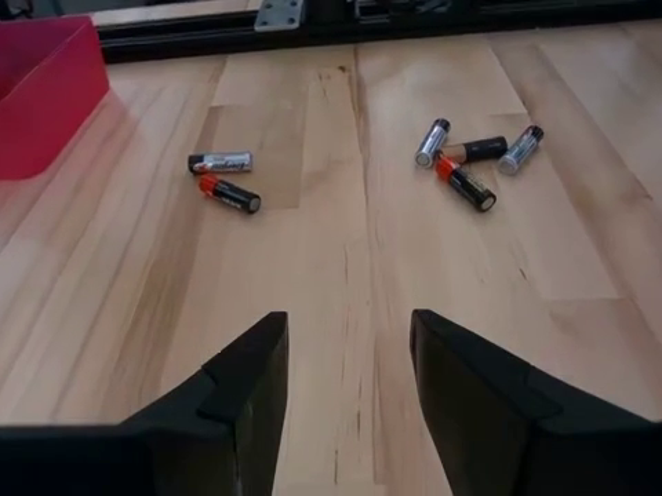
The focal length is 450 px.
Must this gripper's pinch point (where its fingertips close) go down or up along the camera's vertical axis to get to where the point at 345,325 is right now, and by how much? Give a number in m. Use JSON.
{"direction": "down", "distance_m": 0.022}

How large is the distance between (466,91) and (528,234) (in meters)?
0.18

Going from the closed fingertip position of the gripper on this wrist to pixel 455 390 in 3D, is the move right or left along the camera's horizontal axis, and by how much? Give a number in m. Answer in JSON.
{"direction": "right", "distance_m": 0.017}

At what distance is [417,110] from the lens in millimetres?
387

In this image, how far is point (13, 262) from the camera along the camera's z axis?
0.962ft

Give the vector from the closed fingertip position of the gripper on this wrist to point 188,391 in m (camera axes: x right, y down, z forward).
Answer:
(-0.026, 0.001, -0.046)

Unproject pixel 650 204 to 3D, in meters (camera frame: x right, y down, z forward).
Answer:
(0.203, -0.028, 0.291)

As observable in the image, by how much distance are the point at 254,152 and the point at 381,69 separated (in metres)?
0.17

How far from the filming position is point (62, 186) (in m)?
0.35

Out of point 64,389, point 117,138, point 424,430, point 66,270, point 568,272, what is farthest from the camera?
point 117,138

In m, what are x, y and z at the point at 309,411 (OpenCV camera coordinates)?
(-0.010, 0.078, 0.211)

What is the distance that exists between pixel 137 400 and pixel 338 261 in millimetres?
135

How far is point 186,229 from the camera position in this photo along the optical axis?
0.999 ft

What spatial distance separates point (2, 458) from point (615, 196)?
34.3 centimetres

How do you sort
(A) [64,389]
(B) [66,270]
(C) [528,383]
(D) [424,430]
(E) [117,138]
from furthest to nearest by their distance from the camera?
(E) [117,138] → (B) [66,270] → (A) [64,389] → (D) [424,430] → (C) [528,383]

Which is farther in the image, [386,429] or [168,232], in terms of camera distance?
[168,232]

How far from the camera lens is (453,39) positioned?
478 mm

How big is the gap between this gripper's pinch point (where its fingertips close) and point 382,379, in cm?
12.1

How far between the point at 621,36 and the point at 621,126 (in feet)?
0.56

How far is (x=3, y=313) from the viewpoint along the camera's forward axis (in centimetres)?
26.3

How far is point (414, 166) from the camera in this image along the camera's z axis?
33.5 centimetres

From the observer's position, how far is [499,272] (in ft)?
0.86

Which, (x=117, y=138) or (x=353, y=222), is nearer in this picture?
(x=353, y=222)

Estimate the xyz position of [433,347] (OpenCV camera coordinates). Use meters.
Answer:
(0.020, 0.020, 0.090)

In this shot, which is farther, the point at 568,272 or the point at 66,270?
the point at 66,270

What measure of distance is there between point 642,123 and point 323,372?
1.042 feet

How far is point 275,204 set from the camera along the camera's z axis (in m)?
0.32
